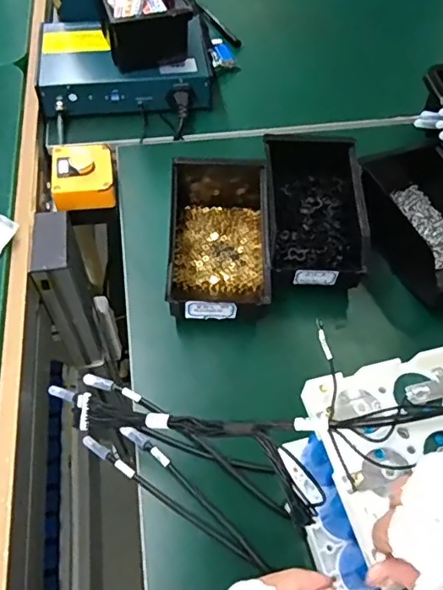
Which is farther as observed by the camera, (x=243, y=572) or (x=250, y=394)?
(x=250, y=394)

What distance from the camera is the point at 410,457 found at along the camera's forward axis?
33.7 cm

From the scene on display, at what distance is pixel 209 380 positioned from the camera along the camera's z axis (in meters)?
0.540

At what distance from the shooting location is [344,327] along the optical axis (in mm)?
559

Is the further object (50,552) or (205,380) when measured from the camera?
(50,552)

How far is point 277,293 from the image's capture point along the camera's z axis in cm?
55.3

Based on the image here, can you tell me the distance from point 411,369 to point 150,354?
0.904 ft

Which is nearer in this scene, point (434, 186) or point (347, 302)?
point (347, 302)

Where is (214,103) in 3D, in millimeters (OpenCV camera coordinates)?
(-10, -266, 722)

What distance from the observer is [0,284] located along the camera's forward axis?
51.2 cm

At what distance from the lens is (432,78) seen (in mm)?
665

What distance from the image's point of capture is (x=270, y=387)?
561 millimetres

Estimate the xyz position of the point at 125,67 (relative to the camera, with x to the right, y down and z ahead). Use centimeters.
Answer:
(-12.5, -29.5, 67.1)

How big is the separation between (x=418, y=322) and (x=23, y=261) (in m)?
0.421

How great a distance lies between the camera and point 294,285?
552mm

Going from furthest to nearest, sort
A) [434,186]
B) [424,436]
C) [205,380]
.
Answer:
[434,186] > [205,380] > [424,436]

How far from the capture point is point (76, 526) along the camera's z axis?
730 mm

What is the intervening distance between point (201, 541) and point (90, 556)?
36.5cm

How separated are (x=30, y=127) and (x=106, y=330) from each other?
29.7cm

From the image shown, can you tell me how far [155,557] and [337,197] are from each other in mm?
416

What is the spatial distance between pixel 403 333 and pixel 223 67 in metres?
0.469

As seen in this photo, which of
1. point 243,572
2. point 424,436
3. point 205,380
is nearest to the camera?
point 424,436

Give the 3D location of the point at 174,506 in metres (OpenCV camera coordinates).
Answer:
(-0.040, 0.178, 0.444)
